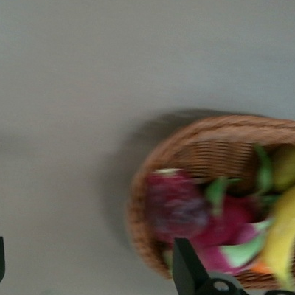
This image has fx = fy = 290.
does the gripper's pointing line pass within 0.05 meters of the apple near 174,204
(yes/no) No
Depth of the apple near 174,204 from the viewer? Around 0.331 meters.
